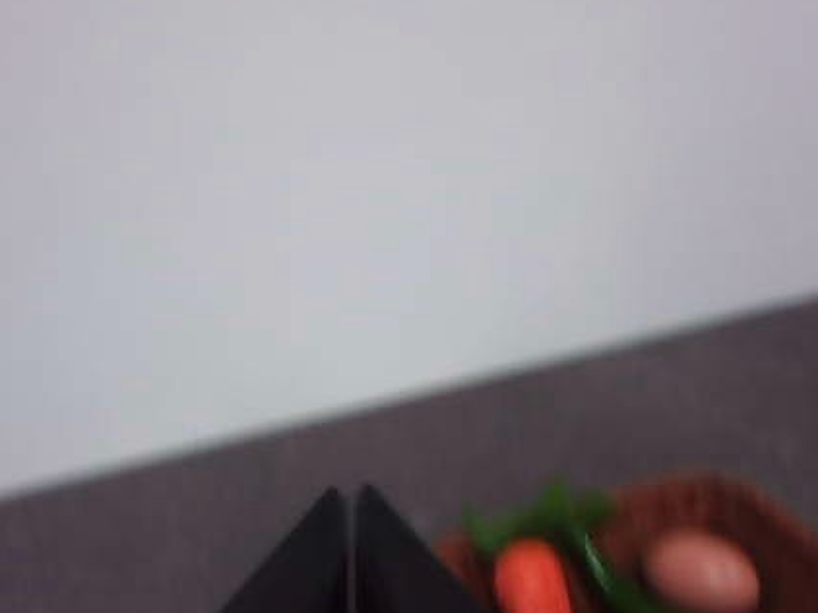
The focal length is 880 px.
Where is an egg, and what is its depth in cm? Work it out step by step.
Location: (696, 569)
Opposite edges: (688, 612), (718, 536)
Span in pixels = sqrt((718 - 688)^2 + (612 - 536)^2) = 82 px
Real span: about 4.5 cm
Depth = focal length * real span / span in pixels = 880 * 4.5 / 82 = 48.3 cm
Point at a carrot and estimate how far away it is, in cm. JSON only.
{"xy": [528, 579], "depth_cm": 45.2}
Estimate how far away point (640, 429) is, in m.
0.70
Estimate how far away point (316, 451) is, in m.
0.76
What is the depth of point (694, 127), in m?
0.79
